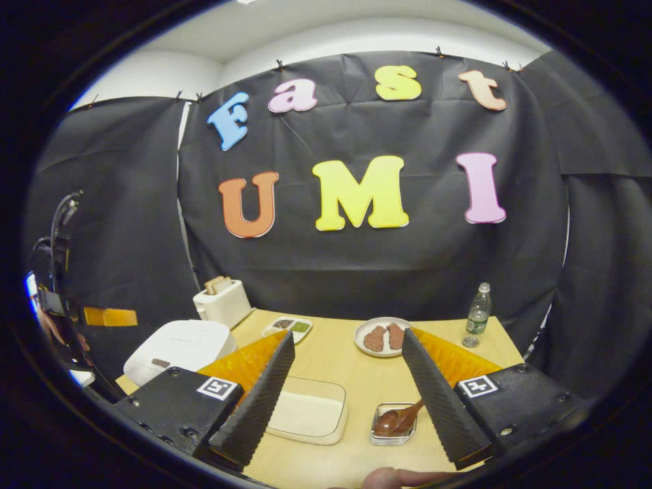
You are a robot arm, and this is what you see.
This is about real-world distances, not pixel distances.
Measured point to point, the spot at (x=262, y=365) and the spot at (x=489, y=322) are 76.1 cm apart.
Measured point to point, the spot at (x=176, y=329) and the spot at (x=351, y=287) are 63.8 cm apart.
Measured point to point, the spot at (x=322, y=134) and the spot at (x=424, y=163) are 43.3 cm apart.
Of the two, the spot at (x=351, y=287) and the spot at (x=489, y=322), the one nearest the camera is the spot at (x=489, y=322).
